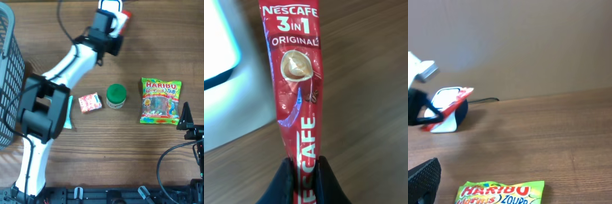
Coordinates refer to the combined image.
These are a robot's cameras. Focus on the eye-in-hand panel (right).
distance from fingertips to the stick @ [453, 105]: 17 in
